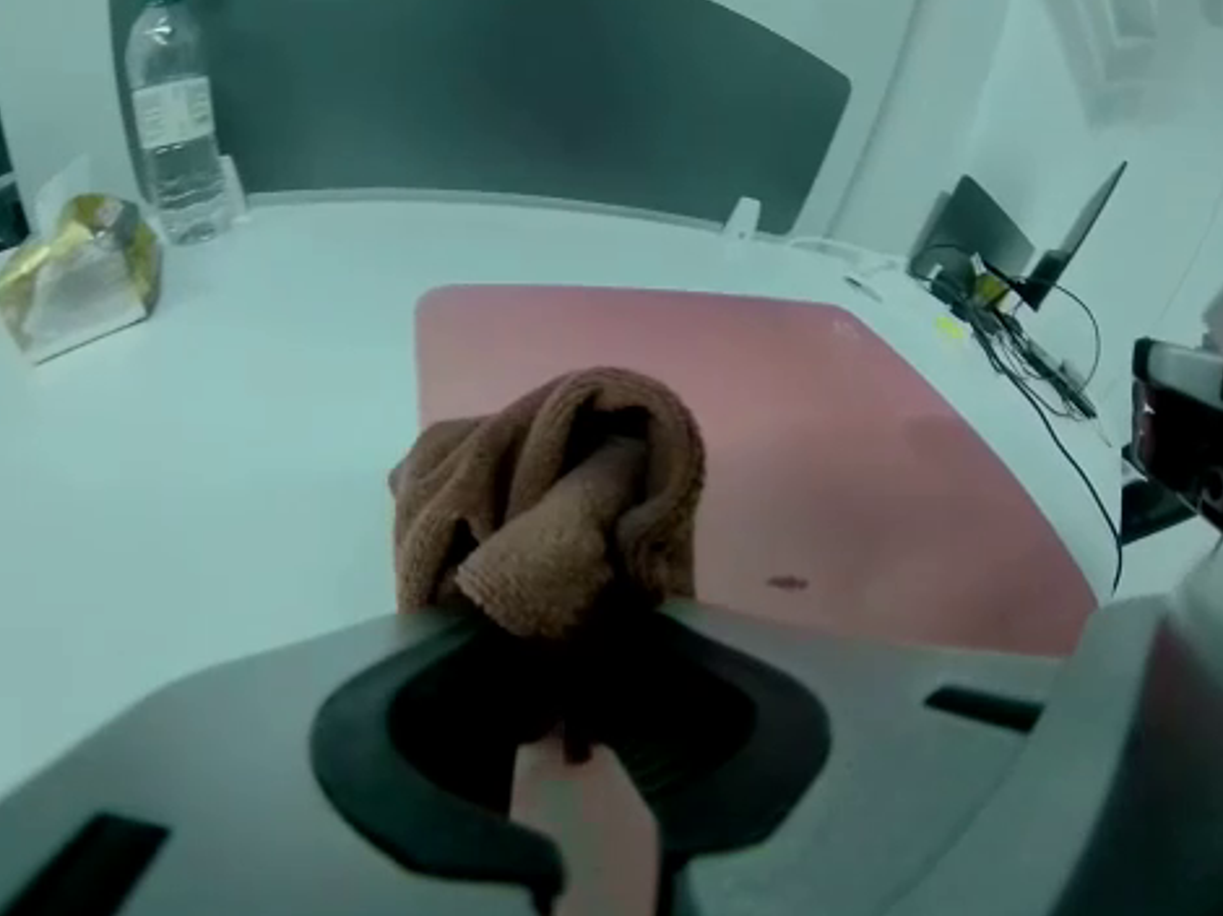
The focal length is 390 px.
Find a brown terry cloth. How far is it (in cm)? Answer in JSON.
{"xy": [547, 511], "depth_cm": 8.3}
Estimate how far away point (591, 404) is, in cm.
9.4
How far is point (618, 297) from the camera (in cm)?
27.5
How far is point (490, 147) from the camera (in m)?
0.331
